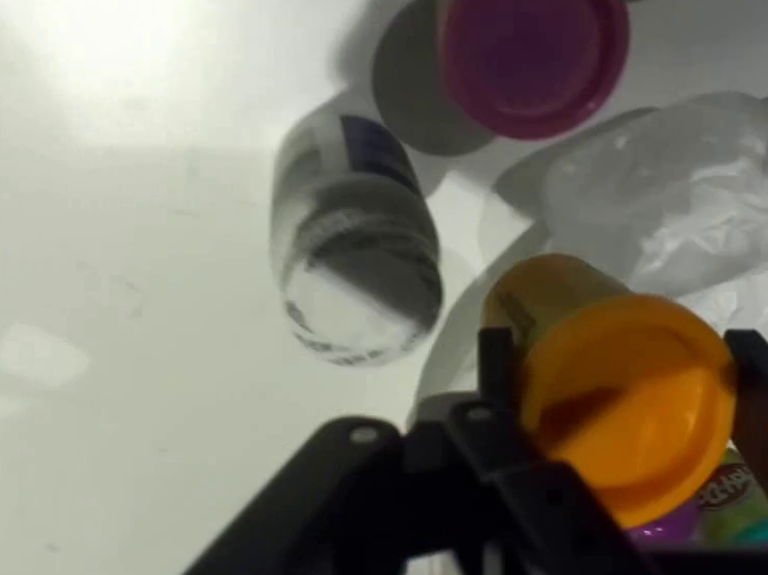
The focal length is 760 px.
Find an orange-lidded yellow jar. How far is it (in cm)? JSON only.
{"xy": [629, 368], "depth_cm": 15.3}
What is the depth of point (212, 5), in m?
0.225
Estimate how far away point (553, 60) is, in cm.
20.5
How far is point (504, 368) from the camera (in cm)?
14.4
